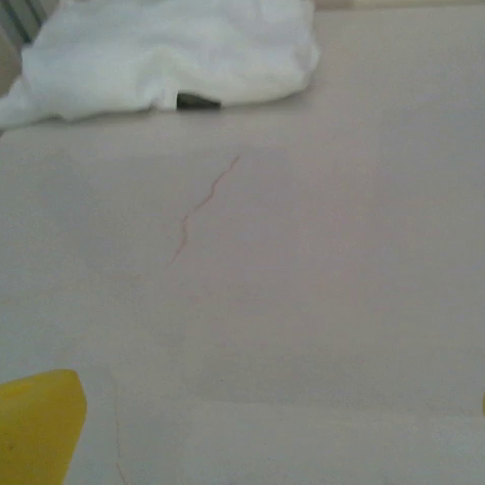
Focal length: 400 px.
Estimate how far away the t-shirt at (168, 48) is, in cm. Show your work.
Real span: about 22.3 cm
Edge pixels: (22, 65), (313, 32)
Span in pixels = sqrt((313 - 22)^2 + (65 - 32)^2) = 293 px
Depth = focal length * real span / span in pixels = 400 * 22.3 / 293 = 30.4 cm
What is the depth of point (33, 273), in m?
0.243
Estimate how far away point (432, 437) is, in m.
0.171
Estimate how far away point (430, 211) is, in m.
0.243
